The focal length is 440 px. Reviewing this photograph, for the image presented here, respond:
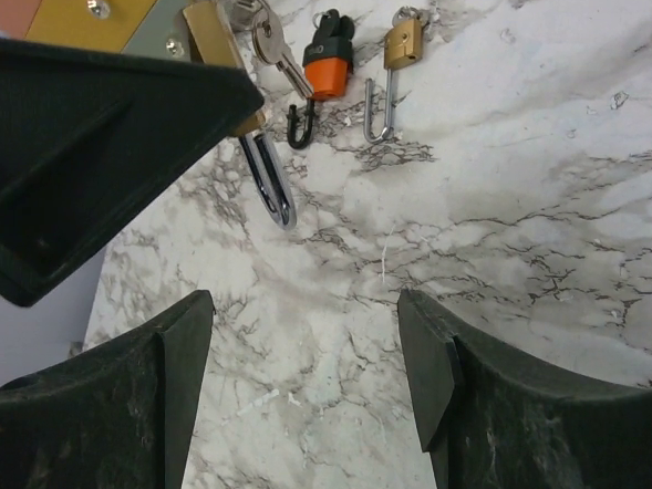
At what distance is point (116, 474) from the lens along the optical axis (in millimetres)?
77

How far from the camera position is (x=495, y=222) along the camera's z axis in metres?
0.25

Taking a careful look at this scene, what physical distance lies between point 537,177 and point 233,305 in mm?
289

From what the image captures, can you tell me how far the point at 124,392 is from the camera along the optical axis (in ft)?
0.26

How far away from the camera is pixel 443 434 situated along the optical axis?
0.10 m

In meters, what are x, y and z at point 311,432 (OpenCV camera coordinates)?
(-0.011, 0.139, 0.322)

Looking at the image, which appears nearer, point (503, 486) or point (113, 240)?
point (503, 486)

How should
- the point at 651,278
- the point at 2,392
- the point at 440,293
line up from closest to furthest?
the point at 2,392 → the point at 651,278 → the point at 440,293

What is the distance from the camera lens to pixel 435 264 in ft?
0.89

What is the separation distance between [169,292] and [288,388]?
23.2 centimetres

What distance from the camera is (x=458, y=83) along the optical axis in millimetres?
278

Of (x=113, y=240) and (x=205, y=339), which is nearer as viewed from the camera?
(x=205, y=339)

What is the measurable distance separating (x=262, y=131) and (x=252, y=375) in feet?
0.93

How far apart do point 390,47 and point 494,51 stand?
3.01 inches

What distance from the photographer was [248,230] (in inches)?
16.43

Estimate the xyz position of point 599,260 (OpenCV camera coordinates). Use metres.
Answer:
(0.132, 0.008, 0.209)

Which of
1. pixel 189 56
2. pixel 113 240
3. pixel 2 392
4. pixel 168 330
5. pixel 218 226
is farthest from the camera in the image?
pixel 113 240

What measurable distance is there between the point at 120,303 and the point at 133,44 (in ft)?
1.14

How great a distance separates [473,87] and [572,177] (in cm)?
8.7

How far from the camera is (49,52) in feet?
0.35

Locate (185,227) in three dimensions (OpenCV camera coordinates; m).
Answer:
(-0.164, -0.020, 0.508)

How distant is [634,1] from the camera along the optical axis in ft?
0.70
